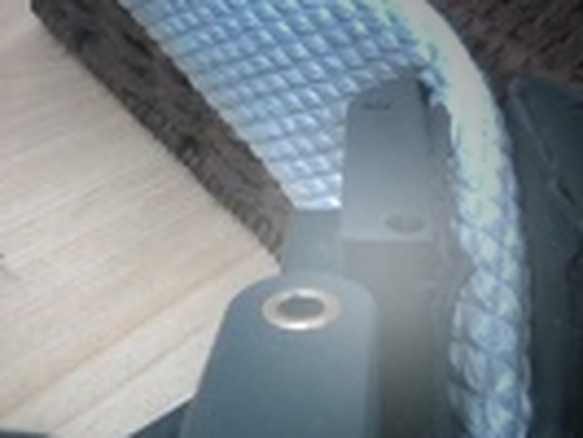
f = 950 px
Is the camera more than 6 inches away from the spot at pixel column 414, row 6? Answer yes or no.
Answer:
no
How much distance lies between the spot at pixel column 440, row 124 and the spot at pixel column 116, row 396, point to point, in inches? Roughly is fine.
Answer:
6 inches
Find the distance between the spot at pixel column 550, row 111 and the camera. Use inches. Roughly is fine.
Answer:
4 inches
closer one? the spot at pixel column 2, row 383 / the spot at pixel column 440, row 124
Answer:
the spot at pixel column 440, row 124
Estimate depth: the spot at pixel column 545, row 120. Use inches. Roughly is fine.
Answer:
4 inches
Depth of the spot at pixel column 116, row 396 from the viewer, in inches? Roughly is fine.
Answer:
9 inches
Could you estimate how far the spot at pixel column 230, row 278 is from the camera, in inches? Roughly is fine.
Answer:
10 inches
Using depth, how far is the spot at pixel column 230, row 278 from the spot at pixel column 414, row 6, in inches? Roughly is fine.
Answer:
6 inches
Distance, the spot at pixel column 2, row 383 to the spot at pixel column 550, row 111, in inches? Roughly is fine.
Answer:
7 inches
